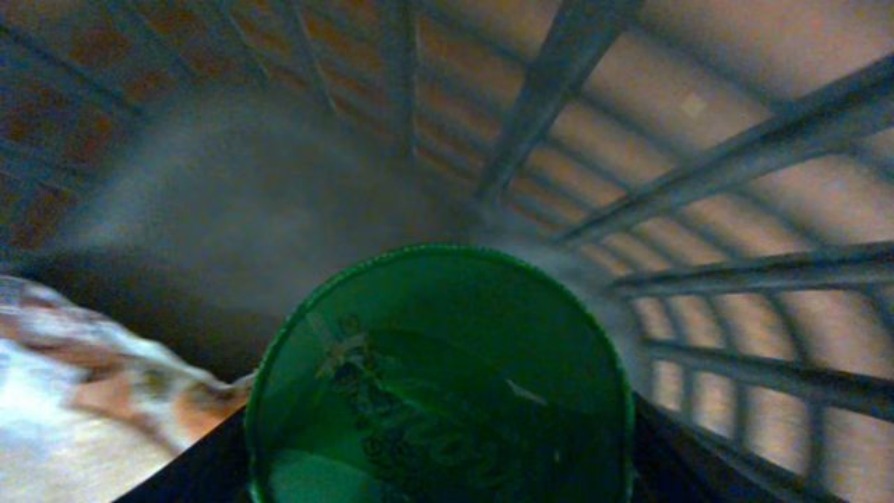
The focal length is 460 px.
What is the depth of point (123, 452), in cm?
16.1
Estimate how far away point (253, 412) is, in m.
0.071
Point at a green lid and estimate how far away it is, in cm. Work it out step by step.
Location: (442, 391)
Endpoints: (258, 374), (622, 372)
Size in the image = sqrt((622 - 258)**2 + (374 - 372)**2) = 364 px
Physical size ~ 6.0 cm
Depth = focal length * physical size / size in the image = 460 * 6.0 / 364 = 7.6 cm
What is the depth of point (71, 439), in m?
0.161
